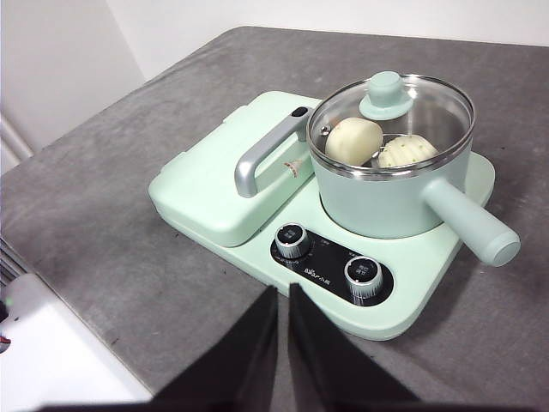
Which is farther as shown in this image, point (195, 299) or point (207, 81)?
point (207, 81)

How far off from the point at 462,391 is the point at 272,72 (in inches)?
27.66

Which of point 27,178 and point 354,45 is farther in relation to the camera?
point 354,45

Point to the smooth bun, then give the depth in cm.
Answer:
[353, 140], 41.3 cm

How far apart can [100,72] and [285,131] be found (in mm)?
1388

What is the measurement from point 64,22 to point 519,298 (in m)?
1.599

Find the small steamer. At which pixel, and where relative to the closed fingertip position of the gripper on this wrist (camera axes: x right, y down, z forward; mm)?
(391, 184), offset (95, -47, 215)

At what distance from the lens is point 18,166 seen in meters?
0.792

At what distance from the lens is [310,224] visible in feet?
1.389

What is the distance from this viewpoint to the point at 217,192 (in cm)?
44.7

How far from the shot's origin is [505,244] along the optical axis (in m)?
0.281

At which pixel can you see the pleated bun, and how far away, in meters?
(408, 152), 0.376 meters

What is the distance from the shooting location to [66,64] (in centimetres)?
143.7

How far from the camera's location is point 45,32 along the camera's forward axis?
134.4 centimetres

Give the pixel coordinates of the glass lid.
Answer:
[391, 119]

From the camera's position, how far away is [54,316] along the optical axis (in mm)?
488

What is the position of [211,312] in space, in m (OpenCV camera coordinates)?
(-0.079, 0.123, 0.440)

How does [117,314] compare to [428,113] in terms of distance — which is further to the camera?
[117,314]

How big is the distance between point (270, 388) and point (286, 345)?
0.985ft

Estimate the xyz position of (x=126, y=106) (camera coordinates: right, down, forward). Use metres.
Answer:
(-0.353, -0.225, 0.886)

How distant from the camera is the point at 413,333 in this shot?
0.371 metres
